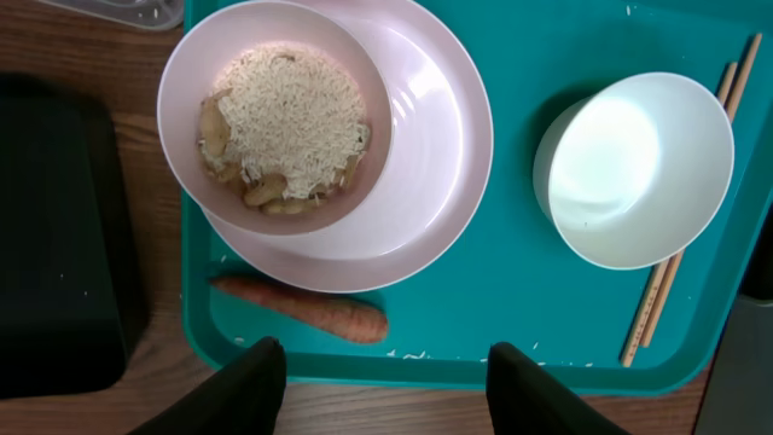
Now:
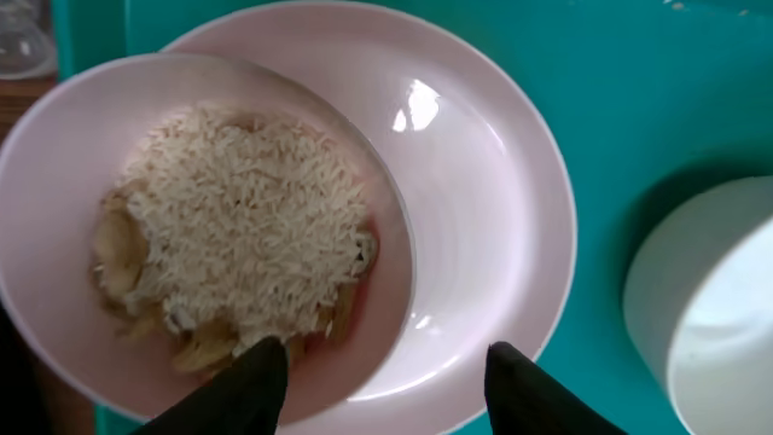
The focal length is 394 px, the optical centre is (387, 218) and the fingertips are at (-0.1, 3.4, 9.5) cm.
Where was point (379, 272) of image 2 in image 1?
[372, 149]
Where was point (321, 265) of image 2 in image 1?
[336, 142]
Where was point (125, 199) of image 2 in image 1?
[216, 101]
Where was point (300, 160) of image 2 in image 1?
[322, 78]
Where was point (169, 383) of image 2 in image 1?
[244, 211]
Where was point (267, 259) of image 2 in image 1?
[303, 137]
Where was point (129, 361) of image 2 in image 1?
[220, 196]
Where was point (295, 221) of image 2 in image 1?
[320, 115]
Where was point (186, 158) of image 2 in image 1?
[254, 76]
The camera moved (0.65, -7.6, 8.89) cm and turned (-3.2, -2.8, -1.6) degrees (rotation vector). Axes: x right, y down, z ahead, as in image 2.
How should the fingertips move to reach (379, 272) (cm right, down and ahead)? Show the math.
In image 1: (372, 149)
Lens distortion: small
Without the rotation = (372, 149) rotated by (3.2, 2.8, 1.6) degrees = (393, 126)
Parallax in y = 126 - 272 = -146 px
Pixels from centre = 126 - 218 = -92 px
Depth = (focal length * move down - pixels from centre * move ahead) / parallax = (394 * (-7.6) - (-92) * 8.89) / (-146) = (-2994.4 - (-817.88)) / (-146) = -2176.52 / (-146) = 14.9 cm
Right of the camera = (x - centre x) * depth / focal length = (379 - 387) * 14.9 / 394 = -0.3 cm
Down from the camera = (y - centre y) * depth / focal length = (272 - 218) * 14.9 / 394 = 2.0 cm
Offset = (right, down, depth) - fingertips = (-0.3, 2.0, 14.9) - (-0.1, 3.4, 9.5) = (-0.2, -1.4, 5.4) cm
Would the fingertips close on that exact spot? no
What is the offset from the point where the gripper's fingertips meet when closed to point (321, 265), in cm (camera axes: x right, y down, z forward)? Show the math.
In image 1: (336, 142)
Lens distortion: small
Without the rotation = (336, 142) rotated by (3.2, 2.8, 1.6) degrees = (357, 118)
Parallax in y = 118 - 265 = -147 px
Pixels from centre = 118 - 218 = -100 px
Depth = (focal length * move down - pixels from centre * move ahead) / parallax = (394 * (-7.6) - (-100) * 8.89) / (-147) = (-2994.4 - (-889)) / (-147) = -2105.4 / (-147) = 14.3 cm
Right of the camera = (x - centre x) * depth / focal length = (321 - 387) * 14.3 / 394 = -2.4 cm
Down from the camera = (y - centre y) * depth / focal length = (265 - 218) * 14.3 / 394 = 1.7 cm
Offset = (right, down, depth) - fingertips = (-2.4, 1.7, 14.3) - (-0.1, 3.4, 9.5) = (-2.3, -1.7, 4.8) cm
Would the fingertips close on that exact spot? no
